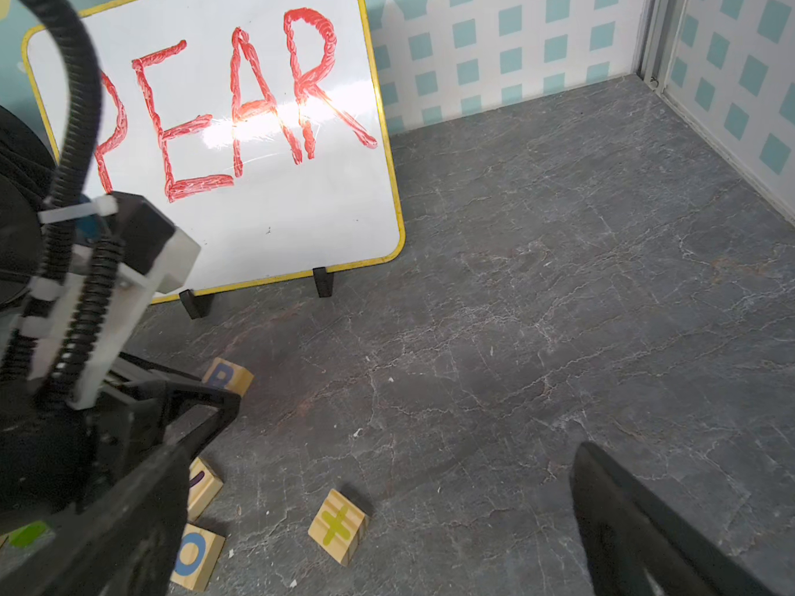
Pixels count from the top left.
Operator: The whiteboard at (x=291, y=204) sits on which side of the fingers, left or right?
Robot: left
Operator: The cube at (x=205, y=485) sits on which side of the fingers, left or right?
Robot: left
Operator: The block at (x=337, y=529) sits on which side of the fingers, left or right?
Robot: left
